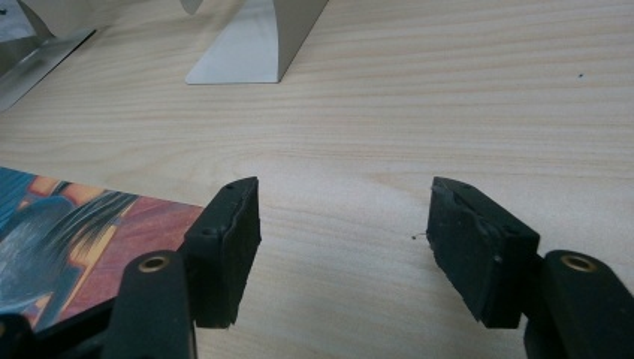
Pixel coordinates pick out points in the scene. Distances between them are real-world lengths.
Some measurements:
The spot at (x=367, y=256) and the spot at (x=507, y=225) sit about fifty-nine millimetres from each other.
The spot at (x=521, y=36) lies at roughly one hundred sixty-three millimetres from the camera.
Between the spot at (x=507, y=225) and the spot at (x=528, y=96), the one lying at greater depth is the spot at (x=528, y=96).
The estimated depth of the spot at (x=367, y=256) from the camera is one hundred eighteen millimetres.
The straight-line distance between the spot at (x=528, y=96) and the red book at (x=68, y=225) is two hundred eleven millimetres.
